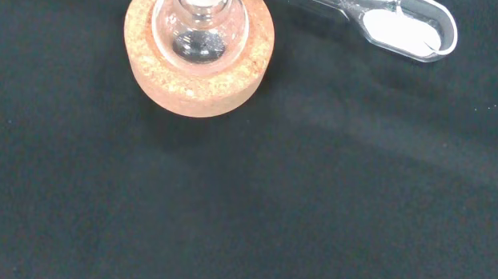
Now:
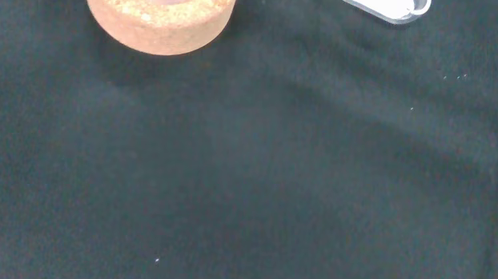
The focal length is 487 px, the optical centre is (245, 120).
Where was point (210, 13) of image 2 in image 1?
[247, 82]
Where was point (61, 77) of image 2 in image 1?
[117, 149]
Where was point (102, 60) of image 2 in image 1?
[152, 128]
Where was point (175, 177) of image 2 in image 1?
[228, 233]
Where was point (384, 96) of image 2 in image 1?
[417, 134]
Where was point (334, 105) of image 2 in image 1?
[369, 148]
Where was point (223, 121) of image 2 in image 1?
[267, 175]
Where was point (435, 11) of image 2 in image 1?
[461, 42]
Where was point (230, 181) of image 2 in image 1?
[278, 233]
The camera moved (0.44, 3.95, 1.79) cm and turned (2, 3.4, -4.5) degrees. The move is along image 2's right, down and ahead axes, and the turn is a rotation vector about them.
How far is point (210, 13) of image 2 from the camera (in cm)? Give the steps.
Same point in image 1: (247, 82)
Lens distortion: small
Corrected for the turn = (247, 82) rotated by (-2, -3.4, 4.5) degrees = (220, 98)
Shift in y = 98 - 13 = 85 px
Pixels from centre = 98 - 120 = -22 px
Depth = (focal length × move down - pixels from centre × move ahead) / shift = (487 × 3.95 - (-22) × 1.79) / 85 = (1923.65 - (-39.38)) / 85 = 1963.03 / 85 = 23.1 cm
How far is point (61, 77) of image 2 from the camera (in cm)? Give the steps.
Same point in image 1: (117, 149)
Lens distortion: small
Corrected for the turn = (117, 149) rotated by (-2, -3.4, 4.5) degrees = (83, 155)
Shift in y = 155 - 77 = 78 px
Pixels from centre = 155 - 120 = 35 px
Depth = (focal length × move down - pixels from centre × move ahead) / shift = (487 × 3.95 - 35 × 1.79) / 78 = (1923.65 - 62.65) / 78 = 1861 / 78 = 23.9 cm
